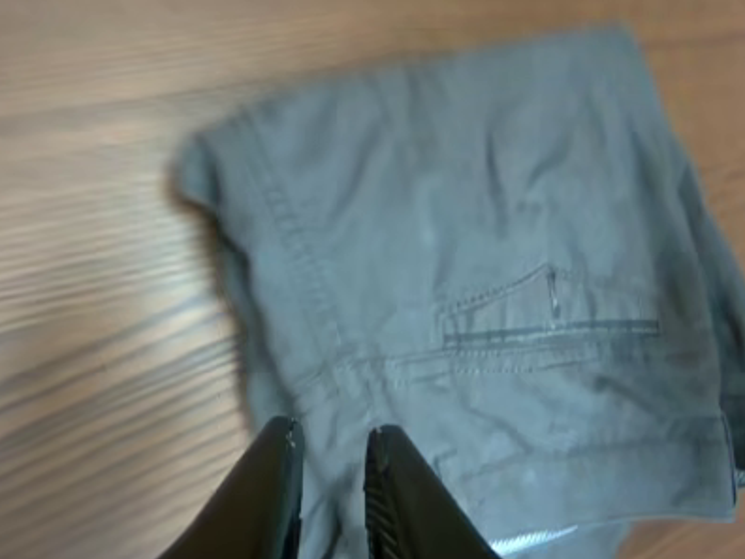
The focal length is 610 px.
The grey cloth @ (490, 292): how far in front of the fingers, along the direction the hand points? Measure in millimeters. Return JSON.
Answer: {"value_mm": 159}
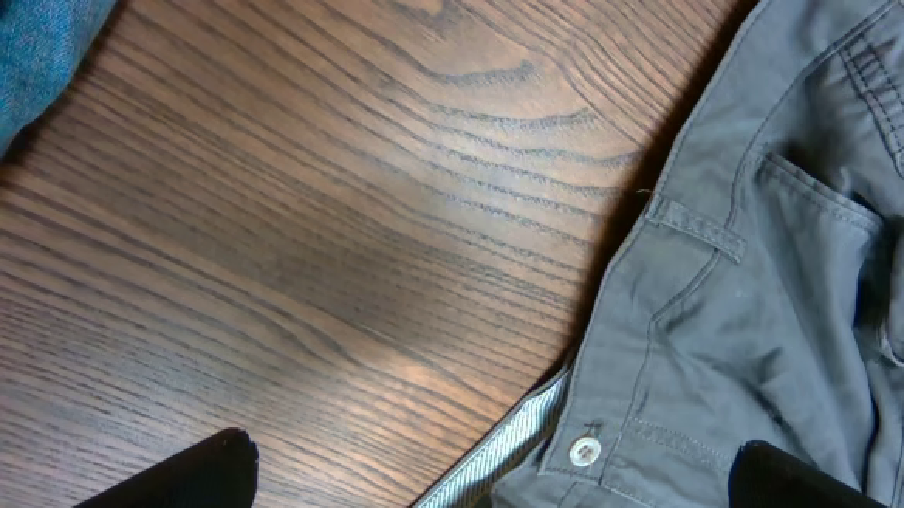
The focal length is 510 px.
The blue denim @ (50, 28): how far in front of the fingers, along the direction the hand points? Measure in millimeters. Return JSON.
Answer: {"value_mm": 75}
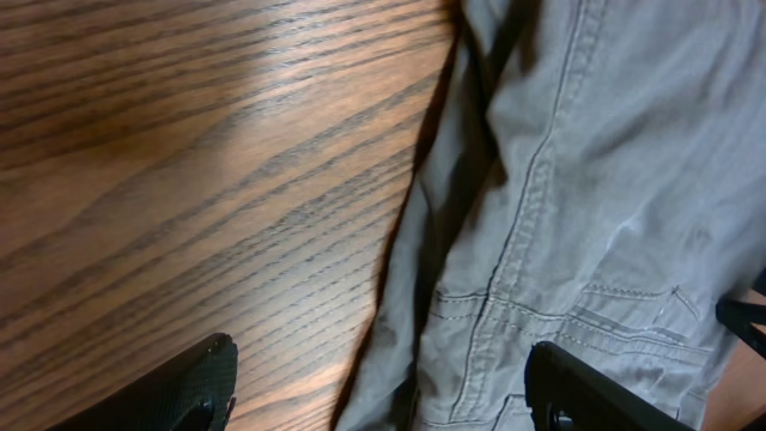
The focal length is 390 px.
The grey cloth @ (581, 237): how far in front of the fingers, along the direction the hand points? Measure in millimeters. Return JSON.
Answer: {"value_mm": 63}
